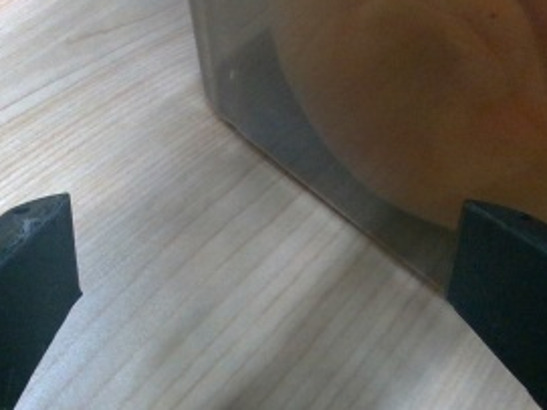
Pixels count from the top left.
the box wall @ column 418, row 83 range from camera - 4.0 in
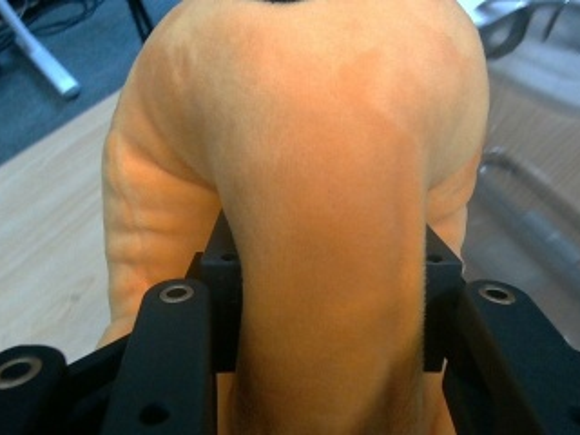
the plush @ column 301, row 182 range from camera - 2.8 in
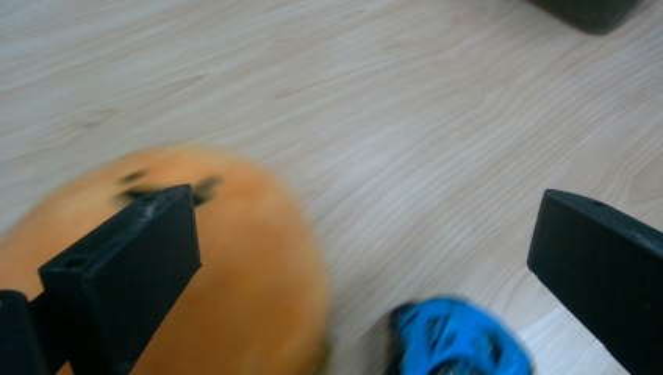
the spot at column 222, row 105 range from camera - 10.5 in
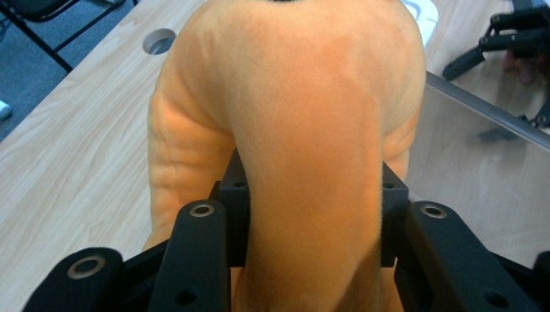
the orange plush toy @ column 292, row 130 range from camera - 2.8 in
